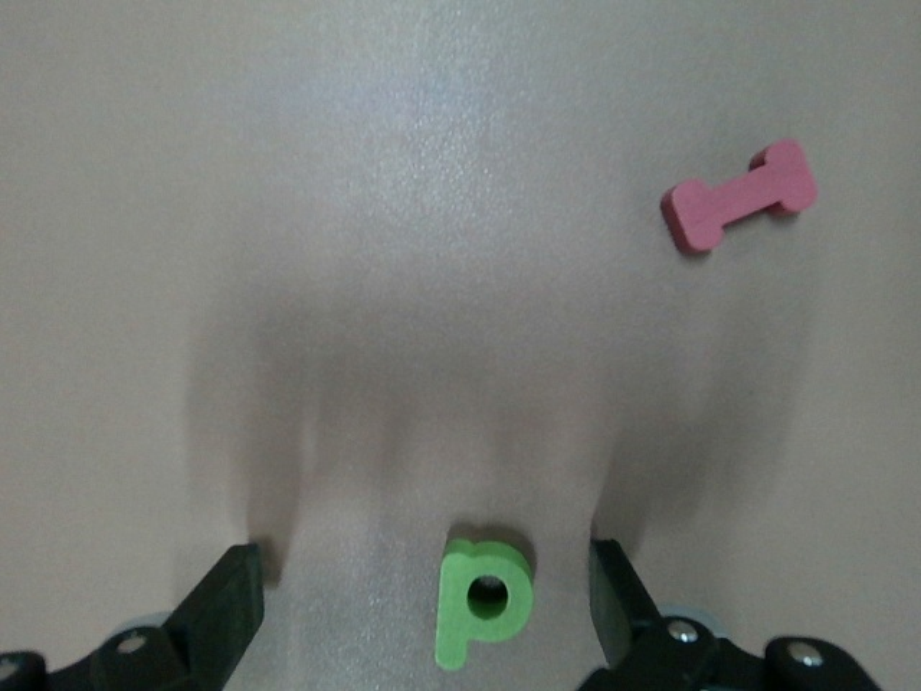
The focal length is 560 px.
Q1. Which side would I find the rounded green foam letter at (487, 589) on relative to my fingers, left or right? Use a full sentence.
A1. The lateral correction needed for the rounded green foam letter at (487, 589) is to the right.

